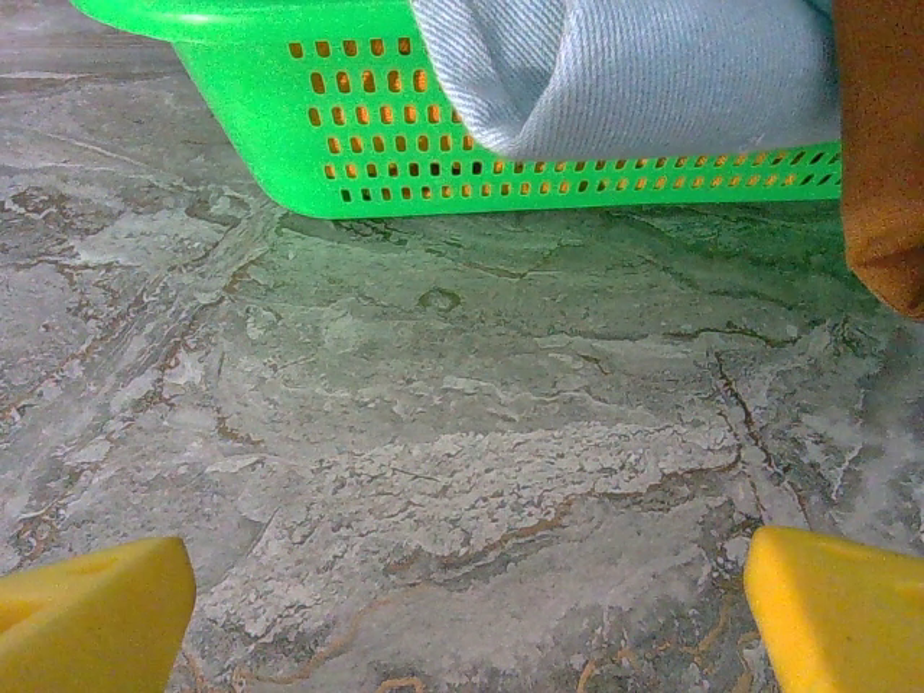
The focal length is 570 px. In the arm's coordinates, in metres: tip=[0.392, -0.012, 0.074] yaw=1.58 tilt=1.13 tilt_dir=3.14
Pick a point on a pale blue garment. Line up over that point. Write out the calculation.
Pale blue garment: at (506, 75)
Going straight down, the gripper lands at: (466, 638)
Offset right in the image ≈ 0.009 m
Offset up in the image ≈ 0.088 m
Image right, in the arm's axes = (cos(yaw), sin(yaw)) = (cos(1.58), sin(1.58)) = (-0.009, 1.000)
Image up, in the arm's axes = (-sin(yaw), cos(yaw)) = (-1.000, -0.009)
Move = offset right × image right + offset up × image up = 0.009 × (-0.009, 1.000) + 0.088 × (-1.000, -0.009) = (-0.088, 0.008) m
Target = tip + move = (0.392, -0.012) + (-0.088, 0.008) = (0.304, -0.004) m
Distance to move = √((-0.088)² + 0.008²) = 0.088 m
Lined up to begin with (within 0.02 m)? 0.088 ≥ 0.02, so no
